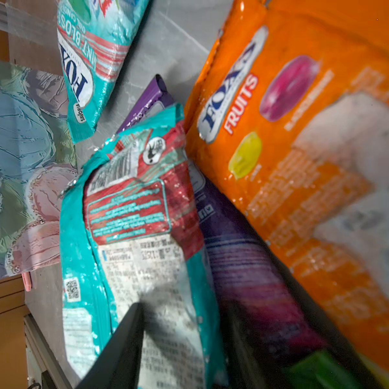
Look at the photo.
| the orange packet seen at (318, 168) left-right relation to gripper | right |
